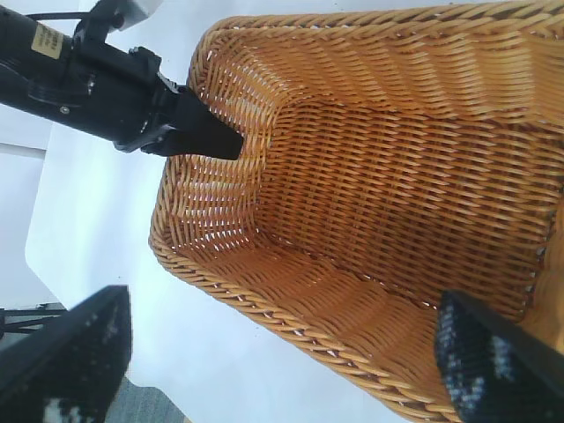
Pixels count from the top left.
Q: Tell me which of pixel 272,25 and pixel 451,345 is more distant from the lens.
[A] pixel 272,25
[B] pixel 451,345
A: [A] pixel 272,25
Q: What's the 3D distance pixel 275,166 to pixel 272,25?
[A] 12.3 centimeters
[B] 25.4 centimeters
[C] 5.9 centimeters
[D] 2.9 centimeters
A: [A] 12.3 centimeters
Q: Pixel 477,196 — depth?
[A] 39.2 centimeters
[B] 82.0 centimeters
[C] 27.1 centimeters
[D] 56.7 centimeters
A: [C] 27.1 centimeters
